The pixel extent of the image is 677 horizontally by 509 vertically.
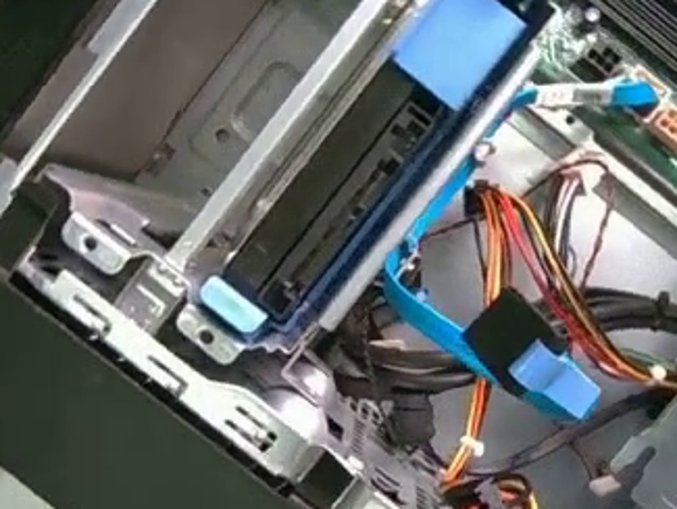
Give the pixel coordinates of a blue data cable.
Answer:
(419, 309)

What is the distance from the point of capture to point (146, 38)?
0.262 m

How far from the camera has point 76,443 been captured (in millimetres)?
188

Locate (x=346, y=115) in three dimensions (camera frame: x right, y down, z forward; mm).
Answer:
(2, -34, 203)

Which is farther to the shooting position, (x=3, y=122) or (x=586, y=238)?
(x=586, y=238)

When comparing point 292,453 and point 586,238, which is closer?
point 292,453

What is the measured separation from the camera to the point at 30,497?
1.213ft

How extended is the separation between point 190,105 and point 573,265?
0.175 m

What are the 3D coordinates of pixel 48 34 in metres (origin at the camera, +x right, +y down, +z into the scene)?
(-0.064, -0.048, 0.186)

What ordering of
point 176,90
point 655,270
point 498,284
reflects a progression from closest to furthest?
point 498,284, point 176,90, point 655,270

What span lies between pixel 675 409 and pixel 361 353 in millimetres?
116

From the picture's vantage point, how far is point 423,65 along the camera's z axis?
197mm

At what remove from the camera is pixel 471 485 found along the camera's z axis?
0.620 ft

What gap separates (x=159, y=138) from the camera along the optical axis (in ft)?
1.093

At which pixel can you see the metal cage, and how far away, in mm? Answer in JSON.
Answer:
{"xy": [223, 59], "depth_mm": 352}

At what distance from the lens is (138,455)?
18.7cm

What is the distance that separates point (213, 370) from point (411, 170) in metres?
0.069

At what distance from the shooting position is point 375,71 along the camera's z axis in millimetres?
202

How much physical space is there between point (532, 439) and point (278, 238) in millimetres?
191
